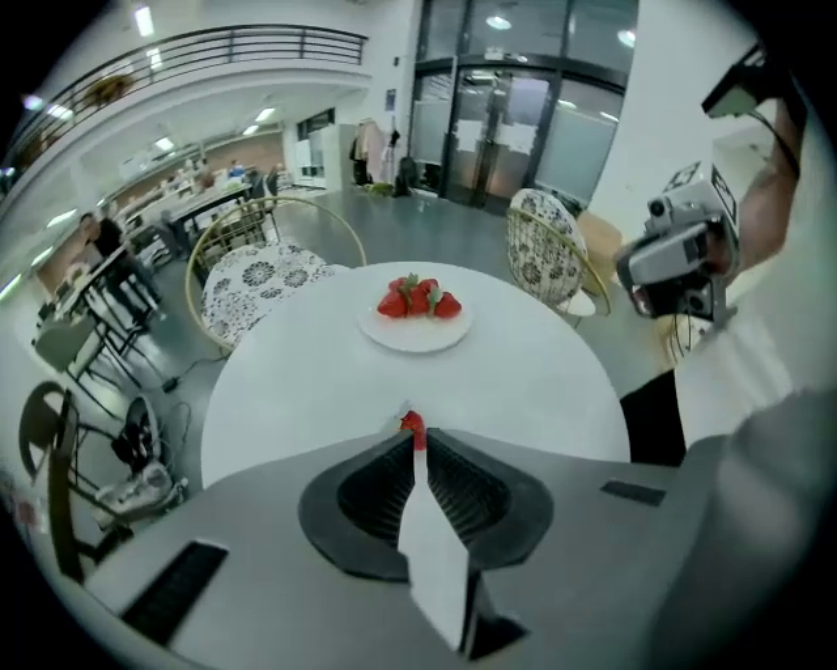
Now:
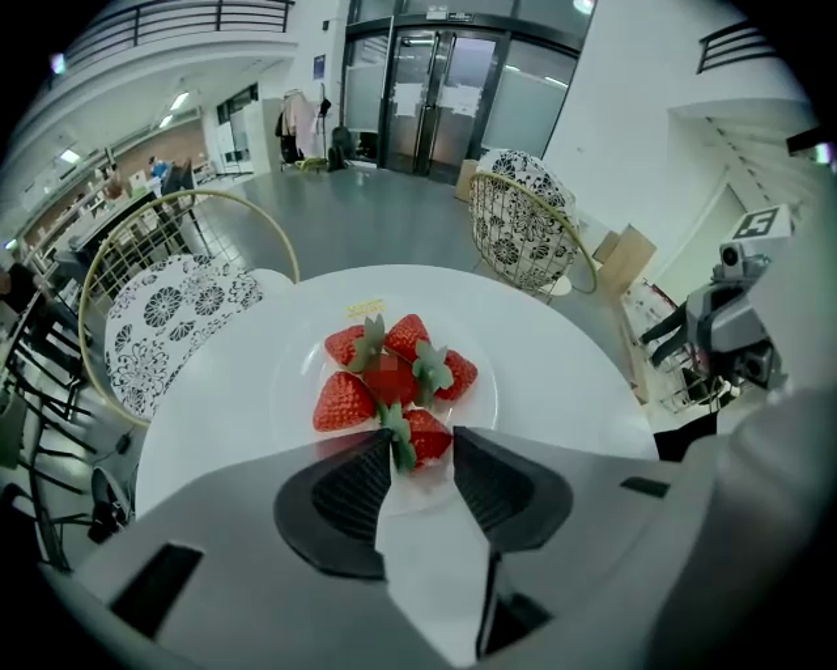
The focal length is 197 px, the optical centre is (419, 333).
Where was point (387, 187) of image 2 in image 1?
[445, 216]
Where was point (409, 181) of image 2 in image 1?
[466, 211]
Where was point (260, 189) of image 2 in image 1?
[330, 204]
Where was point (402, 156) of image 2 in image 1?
[461, 188]
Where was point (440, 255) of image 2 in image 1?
hidden
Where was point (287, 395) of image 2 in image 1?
[365, 303]
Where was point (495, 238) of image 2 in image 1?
[522, 262]
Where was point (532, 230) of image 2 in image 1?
[549, 254]
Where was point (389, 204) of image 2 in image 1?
[444, 231]
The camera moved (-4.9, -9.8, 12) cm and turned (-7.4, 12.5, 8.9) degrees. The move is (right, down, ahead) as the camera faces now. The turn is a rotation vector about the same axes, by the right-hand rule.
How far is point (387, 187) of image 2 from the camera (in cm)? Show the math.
Match in image 1: (445, 216)
Lens distortion: too large to triangulate
Estimated depth ≈ 235.9 cm
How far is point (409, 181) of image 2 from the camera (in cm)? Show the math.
Match in image 1: (466, 211)
Lens distortion: too large to triangulate
Estimated depth ≈ 262.1 cm
